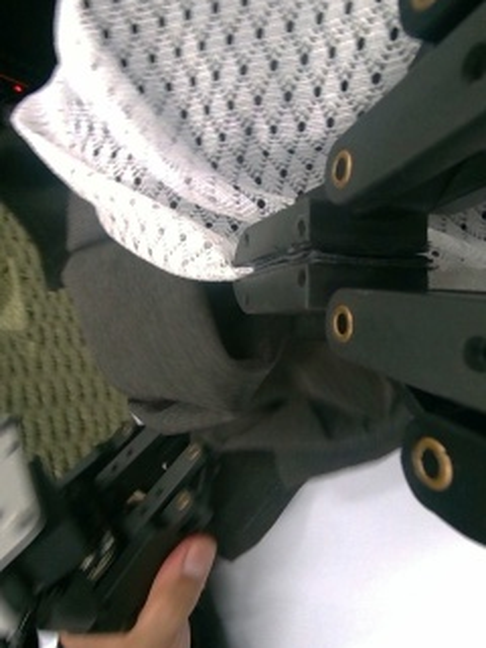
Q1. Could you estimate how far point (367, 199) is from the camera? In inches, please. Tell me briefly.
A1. The depth is 2.6 inches.

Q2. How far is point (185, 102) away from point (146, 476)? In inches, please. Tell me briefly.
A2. Looks like 6.9 inches.

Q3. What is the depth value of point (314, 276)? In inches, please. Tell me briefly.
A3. Approximately 3.1 inches.

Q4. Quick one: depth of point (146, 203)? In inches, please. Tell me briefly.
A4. About 5.0 inches from the camera.

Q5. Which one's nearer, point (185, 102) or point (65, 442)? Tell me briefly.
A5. It looks like point (185, 102) is nearer.

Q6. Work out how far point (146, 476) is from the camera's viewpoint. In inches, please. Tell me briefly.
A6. 8.8 inches from the camera.

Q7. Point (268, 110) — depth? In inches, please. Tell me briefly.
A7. The depth is 4.5 inches.

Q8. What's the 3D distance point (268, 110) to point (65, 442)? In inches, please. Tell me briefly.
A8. I'd say 11.3 inches.

